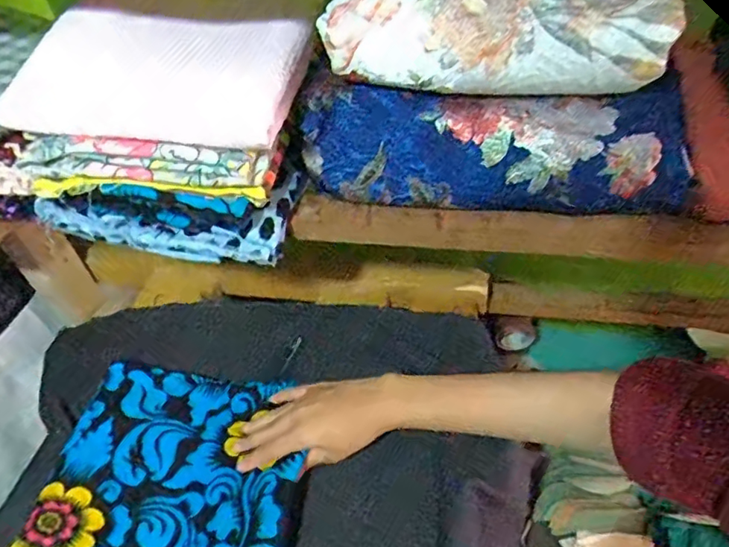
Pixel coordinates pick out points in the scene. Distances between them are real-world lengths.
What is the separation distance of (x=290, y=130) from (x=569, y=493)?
572 millimetres

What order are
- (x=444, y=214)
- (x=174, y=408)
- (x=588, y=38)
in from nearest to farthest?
(x=588, y=38) < (x=444, y=214) < (x=174, y=408)

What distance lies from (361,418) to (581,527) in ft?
1.291

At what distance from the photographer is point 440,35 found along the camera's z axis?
0.369 metres

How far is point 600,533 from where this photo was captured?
687 mm

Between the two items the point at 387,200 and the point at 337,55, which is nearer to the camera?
the point at 337,55

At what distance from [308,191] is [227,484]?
0.285 m

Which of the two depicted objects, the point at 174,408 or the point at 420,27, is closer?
the point at 420,27

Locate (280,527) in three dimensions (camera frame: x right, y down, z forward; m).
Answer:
(-0.069, 0.210, 0.453)

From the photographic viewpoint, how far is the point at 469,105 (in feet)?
1.343

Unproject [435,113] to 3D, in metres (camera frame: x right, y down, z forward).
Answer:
(0.053, -0.118, 0.406)

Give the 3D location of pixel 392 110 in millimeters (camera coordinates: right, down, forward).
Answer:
(21, -121, 409)

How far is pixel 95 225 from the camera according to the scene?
0.446 meters

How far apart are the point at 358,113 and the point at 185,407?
1.197 ft

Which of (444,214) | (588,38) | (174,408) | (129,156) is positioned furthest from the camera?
(174,408)

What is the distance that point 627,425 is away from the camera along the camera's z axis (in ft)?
1.329

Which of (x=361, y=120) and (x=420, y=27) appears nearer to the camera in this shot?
(x=420, y=27)

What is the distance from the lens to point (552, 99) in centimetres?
40.2

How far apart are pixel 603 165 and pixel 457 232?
116 millimetres

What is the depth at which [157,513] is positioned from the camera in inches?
19.96

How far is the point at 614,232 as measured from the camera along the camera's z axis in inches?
16.64

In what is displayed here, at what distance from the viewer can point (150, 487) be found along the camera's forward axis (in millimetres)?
523

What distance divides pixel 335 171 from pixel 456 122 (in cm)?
10.0
